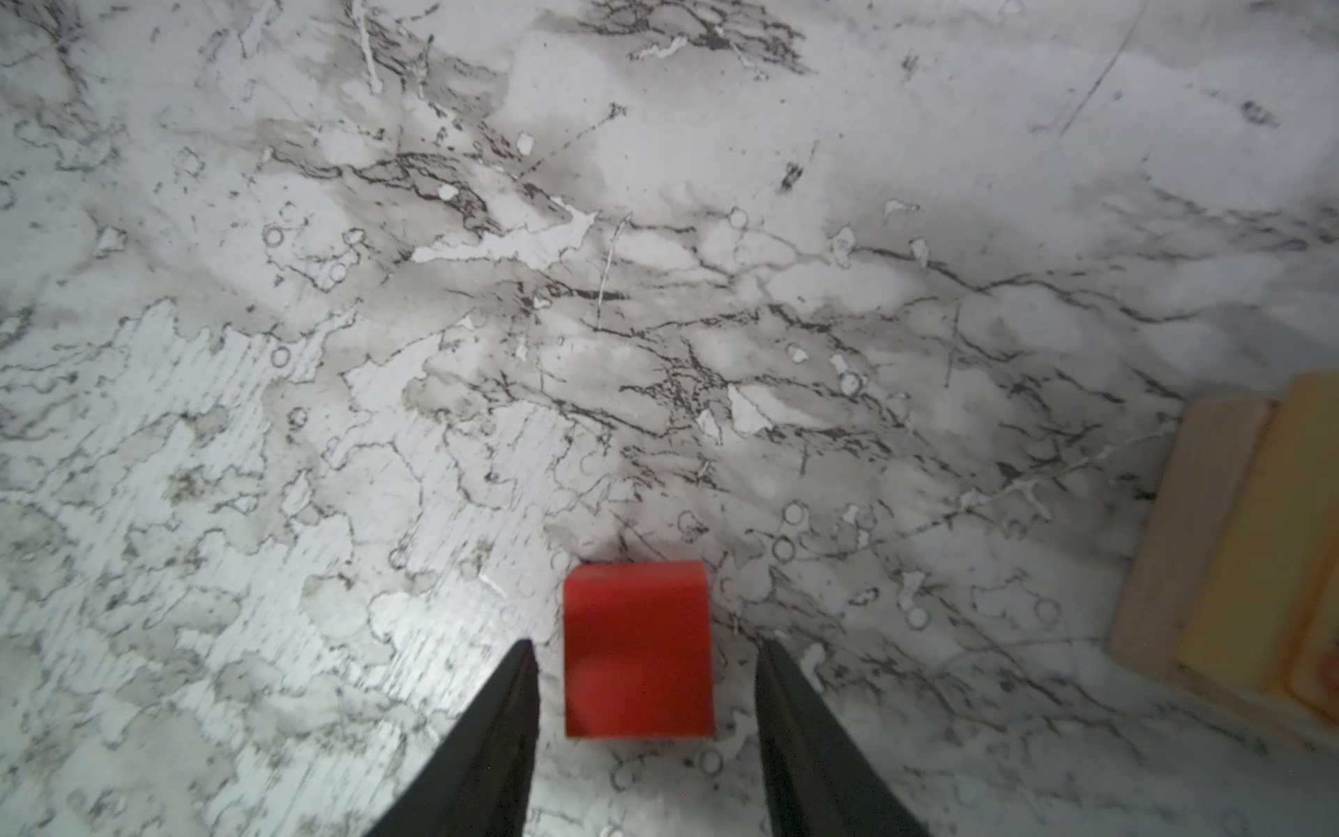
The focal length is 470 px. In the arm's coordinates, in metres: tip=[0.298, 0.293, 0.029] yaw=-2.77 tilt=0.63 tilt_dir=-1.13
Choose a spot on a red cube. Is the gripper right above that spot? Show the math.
Red cube: pixel (637, 653)
Going straight down, the gripper lands at: (645, 669)
Gap right in the image ~ -0.001 m
Gap up in the image ~ 0.005 m
Image right, in the arm's axes = (cos(yaw), sin(yaw)) = (cos(-2.77), sin(-2.77)) = (-0.932, -0.363)
Image up, in the arm's axes = (-sin(yaw), cos(yaw)) = (0.363, -0.932)
Move = gap right * image right + gap up * image up = -0.001 * (-0.932, -0.363) + 0.005 * (0.363, -0.932) = (0.003, -0.004) m
Goal = tip + move = (0.298, 0.293) + (0.003, -0.004) = (0.301, 0.289) m
Length of the move = sqrt(0.003**2 + (-0.004)**2) = 0.005 m
Lined up (within 0.02 m)? 0.005 < 0.02, so yes
